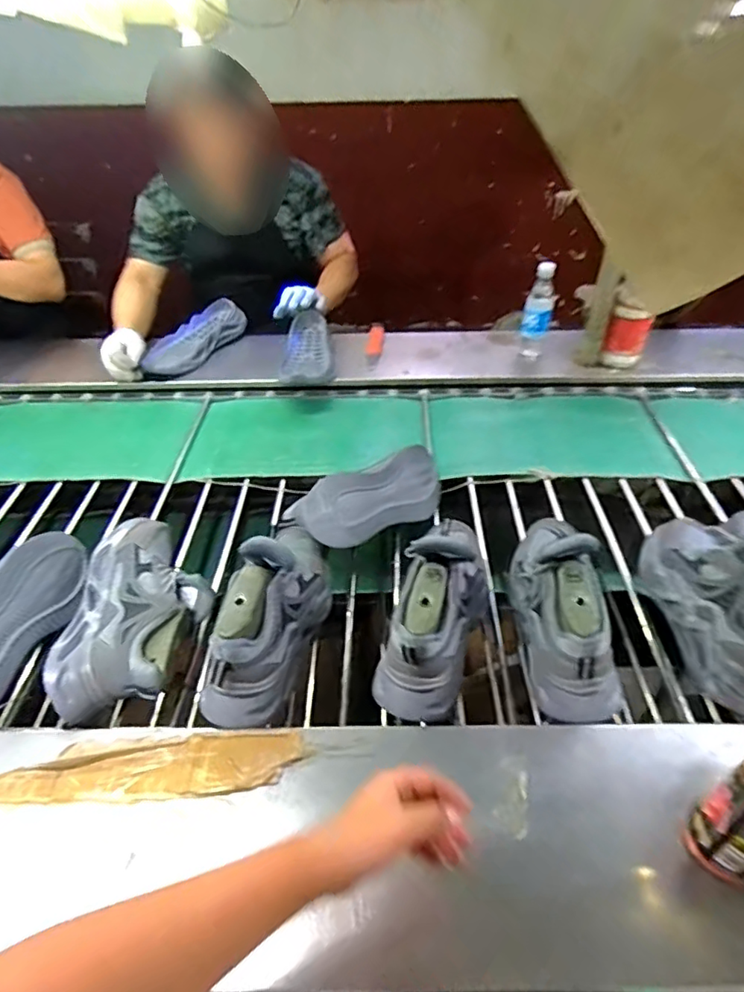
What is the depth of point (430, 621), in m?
0.700
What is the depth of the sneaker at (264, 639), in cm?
74.8
